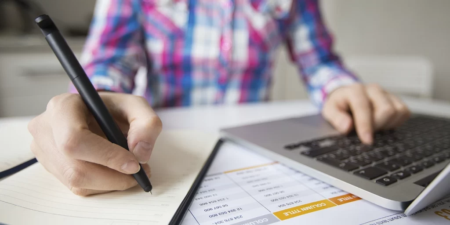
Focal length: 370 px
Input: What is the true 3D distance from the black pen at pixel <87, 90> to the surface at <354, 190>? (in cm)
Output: 18.7
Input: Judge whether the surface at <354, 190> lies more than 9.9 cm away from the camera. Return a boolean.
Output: True
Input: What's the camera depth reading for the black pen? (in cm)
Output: 23.9
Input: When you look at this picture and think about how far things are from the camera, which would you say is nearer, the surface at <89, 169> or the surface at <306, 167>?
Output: surface at <89, 169>
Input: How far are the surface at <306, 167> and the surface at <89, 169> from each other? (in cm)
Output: 15.2
